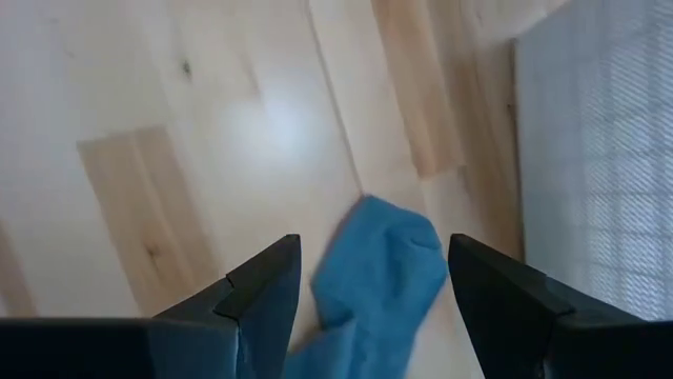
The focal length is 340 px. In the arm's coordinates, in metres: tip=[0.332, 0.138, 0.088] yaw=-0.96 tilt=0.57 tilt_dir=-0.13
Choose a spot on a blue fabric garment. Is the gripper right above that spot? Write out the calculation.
Blue fabric garment: at (379, 276)
Where the gripper would land: (294, 230)
Gap right in the picture: about 0.053 m
Gap up in the picture: about -0.029 m
Picture right, in the arm's axes = (cos(yaw), sin(yaw)) = (cos(-0.96), sin(-0.96)) = (0.574, -0.819)
Picture up, in the arm's axes = (-sin(yaw), cos(yaw)) = (0.819, 0.574)
Move = gap right * picture right + gap up * picture up = 0.053 * (0.574, -0.819) + (-0.029) * (0.819, 0.574) = (0.007, -0.060) m
Goal = tip + move = (0.332, 0.138) + (0.007, -0.060) = (0.339, 0.078) m
Length of the move = sqrt(0.007^2 + (-0.060)^2) = 0.060 m
Lined up (within 0.02 m)? 0.060 >= 0.02, so no
